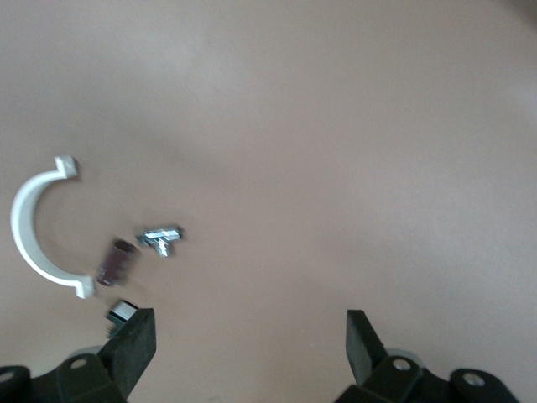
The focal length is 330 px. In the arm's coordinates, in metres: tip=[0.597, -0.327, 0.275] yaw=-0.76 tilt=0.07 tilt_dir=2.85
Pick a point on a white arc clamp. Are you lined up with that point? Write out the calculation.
White arc clamp: at (23, 209)
Where the gripper would land: (277, 225)
Offset right in the picture ≈ -0.357 m
Offset up in the picture ≈ 0.029 m
Picture right, in the arm's axes = (cos(yaw), sin(yaw)) = (cos(-0.76), sin(-0.76)) = (0.725, -0.689)
Picture up, in the arm's axes = (-sin(yaw), cos(yaw)) = (0.689, 0.725)
Move = offset right × picture right + offset up × picture up = -0.357 × (0.725, -0.689) + 0.029 × (0.689, 0.725) = (-0.239, 0.267) m
Target = tip + move = (0.597, -0.327) + (-0.239, 0.267) = (0.358, -0.060) m
Distance to move = √((-0.239)² + 0.267²) = 0.358 m
Lined up (within 0.02 m)? 0.358 ≥ 0.02, so no
